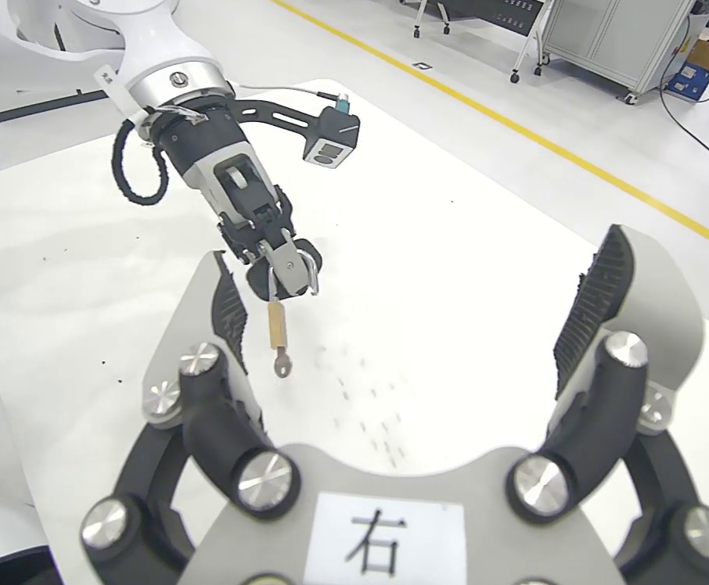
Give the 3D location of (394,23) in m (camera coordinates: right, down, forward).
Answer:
(0.365, -2.467, 3.017)

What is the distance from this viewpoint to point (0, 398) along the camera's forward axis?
1.151 feet

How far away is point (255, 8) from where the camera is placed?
300.0cm

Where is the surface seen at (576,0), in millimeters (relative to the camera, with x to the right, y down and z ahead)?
(1703, -2222, 2309)

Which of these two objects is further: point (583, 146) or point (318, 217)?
point (583, 146)

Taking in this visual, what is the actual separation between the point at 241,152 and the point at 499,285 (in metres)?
0.314

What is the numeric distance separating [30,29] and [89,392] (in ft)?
0.970

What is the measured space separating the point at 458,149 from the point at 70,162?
69.17 inches

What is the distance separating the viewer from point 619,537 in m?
0.288

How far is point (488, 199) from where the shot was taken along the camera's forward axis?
0.509m

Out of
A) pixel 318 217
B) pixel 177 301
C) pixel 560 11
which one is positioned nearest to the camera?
pixel 177 301

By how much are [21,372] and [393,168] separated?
1.598 ft

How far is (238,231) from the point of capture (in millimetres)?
276

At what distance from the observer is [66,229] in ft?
1.515

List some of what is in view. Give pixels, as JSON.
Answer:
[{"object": "key", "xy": [283, 367]}, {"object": "small brass padlock", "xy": [275, 324]}]

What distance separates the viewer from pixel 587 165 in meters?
1.853

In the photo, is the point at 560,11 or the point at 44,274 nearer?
the point at 44,274

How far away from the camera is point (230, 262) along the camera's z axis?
435mm
